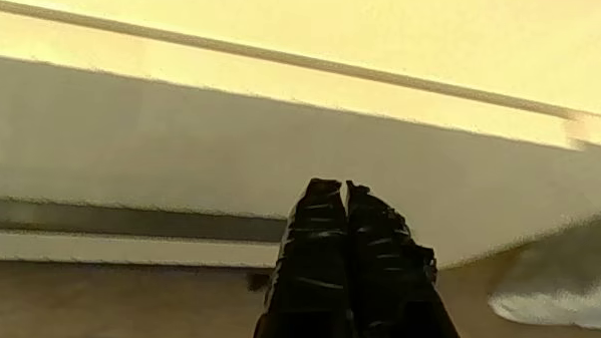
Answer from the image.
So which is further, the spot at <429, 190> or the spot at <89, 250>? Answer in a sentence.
It's the spot at <89, 250>.
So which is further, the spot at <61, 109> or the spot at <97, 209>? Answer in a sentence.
It's the spot at <97, 209>.
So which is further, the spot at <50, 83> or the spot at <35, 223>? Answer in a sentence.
It's the spot at <35, 223>.
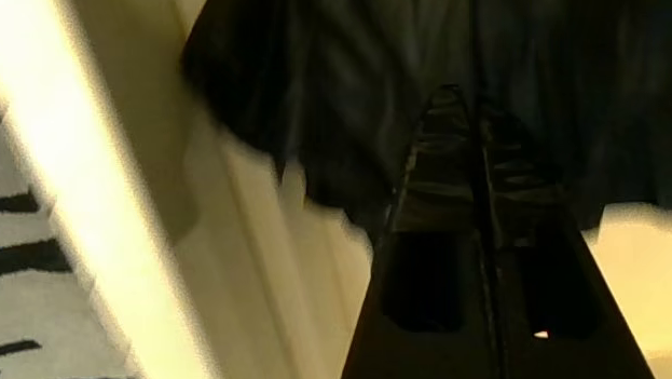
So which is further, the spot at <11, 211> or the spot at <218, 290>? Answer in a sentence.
It's the spot at <11, 211>.
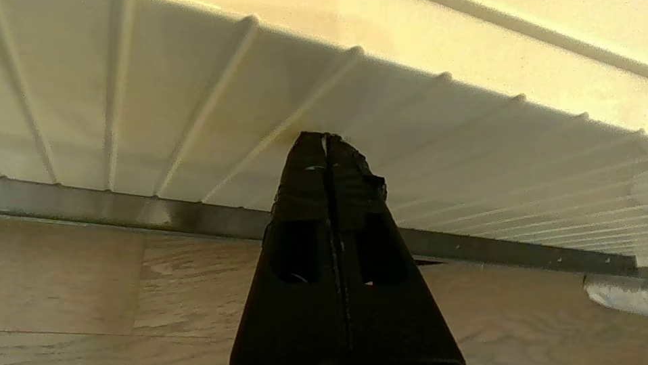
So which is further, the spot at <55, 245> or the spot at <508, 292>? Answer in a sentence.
It's the spot at <508, 292>.
